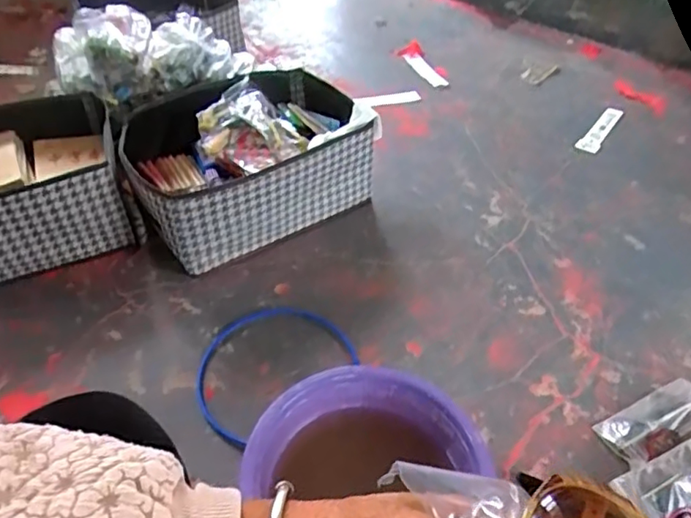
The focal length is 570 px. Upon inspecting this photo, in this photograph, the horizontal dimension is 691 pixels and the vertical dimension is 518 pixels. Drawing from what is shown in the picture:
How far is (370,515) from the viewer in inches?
10.02

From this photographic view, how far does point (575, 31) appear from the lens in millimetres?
2059

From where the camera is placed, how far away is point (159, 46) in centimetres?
136.3

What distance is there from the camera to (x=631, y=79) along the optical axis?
1799mm

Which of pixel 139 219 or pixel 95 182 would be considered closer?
pixel 95 182

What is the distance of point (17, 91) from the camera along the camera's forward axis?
4.572 feet

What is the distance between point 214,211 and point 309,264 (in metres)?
0.218

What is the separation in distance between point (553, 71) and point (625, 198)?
0.685 meters

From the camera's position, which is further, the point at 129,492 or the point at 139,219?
the point at 139,219

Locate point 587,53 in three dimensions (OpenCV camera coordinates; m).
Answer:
(0.840, -0.713, 1.979)

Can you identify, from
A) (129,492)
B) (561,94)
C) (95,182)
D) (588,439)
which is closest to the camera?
(129,492)

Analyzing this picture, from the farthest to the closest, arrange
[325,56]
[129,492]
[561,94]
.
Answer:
[325,56], [561,94], [129,492]

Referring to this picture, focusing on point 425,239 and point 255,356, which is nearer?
point 255,356

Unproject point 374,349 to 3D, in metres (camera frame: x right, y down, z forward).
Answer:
(0.048, 0.150, 0.945)

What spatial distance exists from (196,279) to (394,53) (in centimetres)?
126.3

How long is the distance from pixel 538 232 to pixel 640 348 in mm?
322

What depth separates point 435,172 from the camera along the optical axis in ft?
4.461

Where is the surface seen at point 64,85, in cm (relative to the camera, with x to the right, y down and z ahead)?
(-60.1, -37.2, 122.0)

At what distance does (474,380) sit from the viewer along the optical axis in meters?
0.900

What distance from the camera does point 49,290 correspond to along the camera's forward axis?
98.6 cm

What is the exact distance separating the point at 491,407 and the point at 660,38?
167.8cm

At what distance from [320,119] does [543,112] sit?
2.320 ft

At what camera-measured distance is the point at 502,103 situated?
5.493 ft
